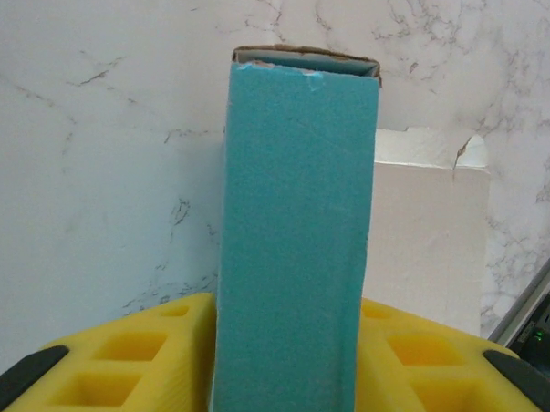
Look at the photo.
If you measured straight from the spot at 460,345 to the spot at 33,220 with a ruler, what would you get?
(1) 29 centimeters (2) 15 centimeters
2
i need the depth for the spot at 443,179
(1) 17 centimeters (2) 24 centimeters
2
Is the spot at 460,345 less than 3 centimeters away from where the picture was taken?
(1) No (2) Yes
1
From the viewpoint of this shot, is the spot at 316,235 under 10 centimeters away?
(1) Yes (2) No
1
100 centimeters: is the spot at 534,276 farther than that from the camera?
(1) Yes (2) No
2
